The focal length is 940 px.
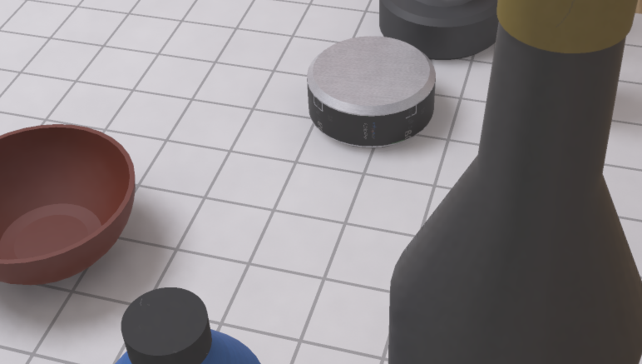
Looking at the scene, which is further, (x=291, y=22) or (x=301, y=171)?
(x=291, y=22)

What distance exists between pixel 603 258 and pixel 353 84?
0.377m

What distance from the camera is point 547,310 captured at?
0.796ft

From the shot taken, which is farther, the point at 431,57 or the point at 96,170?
the point at 431,57

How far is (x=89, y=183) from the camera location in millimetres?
577

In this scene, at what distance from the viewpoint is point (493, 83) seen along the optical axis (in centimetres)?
22.4

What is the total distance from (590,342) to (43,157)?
41.2cm

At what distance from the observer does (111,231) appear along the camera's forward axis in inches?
20.13

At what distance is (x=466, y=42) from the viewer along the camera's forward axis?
2.199 feet

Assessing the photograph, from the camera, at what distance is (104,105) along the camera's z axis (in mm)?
658

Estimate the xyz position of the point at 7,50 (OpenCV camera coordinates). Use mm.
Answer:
(-238, -100, 712)

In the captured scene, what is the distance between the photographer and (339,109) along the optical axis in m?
0.595

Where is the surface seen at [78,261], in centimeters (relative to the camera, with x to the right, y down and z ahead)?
(-13.1, 4.3, 50.5)

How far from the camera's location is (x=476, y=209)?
0.244 metres

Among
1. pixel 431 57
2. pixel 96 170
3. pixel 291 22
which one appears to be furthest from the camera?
pixel 291 22

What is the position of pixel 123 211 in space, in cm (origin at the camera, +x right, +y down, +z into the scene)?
(-10.8, 1.6, 51.5)

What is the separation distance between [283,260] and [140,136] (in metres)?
0.153

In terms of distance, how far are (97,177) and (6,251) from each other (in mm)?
69

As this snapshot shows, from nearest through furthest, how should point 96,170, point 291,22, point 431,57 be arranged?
point 96,170 < point 431,57 < point 291,22

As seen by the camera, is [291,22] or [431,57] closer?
[431,57]

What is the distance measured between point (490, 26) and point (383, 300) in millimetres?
248

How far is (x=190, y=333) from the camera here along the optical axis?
1.048 ft

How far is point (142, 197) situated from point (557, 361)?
38.4cm
